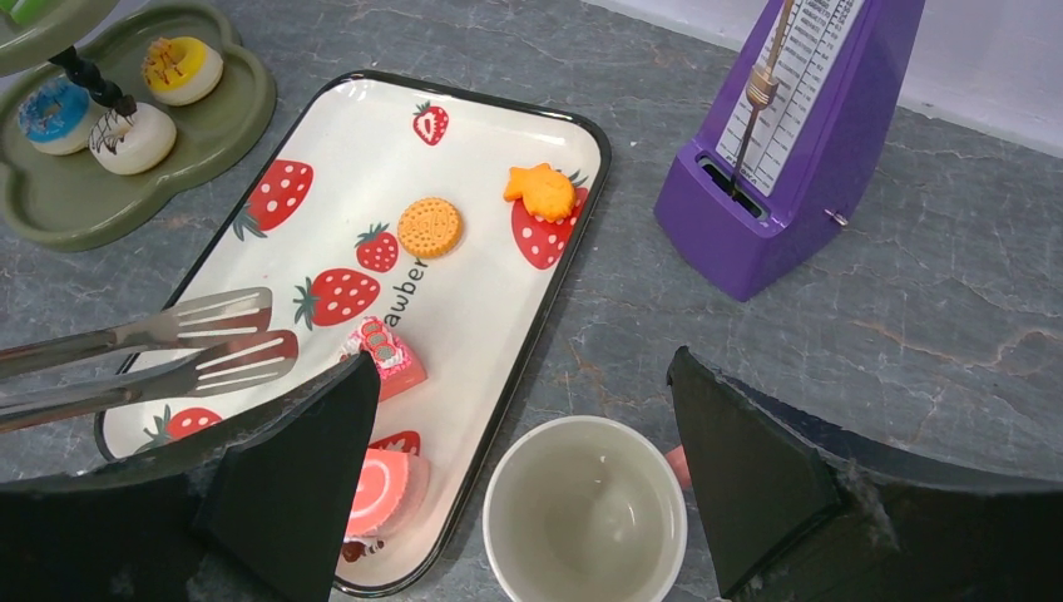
The horizontal direction the empty pink mug must move in the image to reach the pink roll is left.
from the camera's view, the pink roll is, relative to the orange star pastry, on the left.
the on-screen vertical direction for getting the orange star pastry to the empty pink mug is down
The move from the biscuit at [430, 227] to the pink roll at [376, 492] in camera left/right, up/down and forward/back is 11 millimetres left, 158 millimetres down and 101 millimetres back.
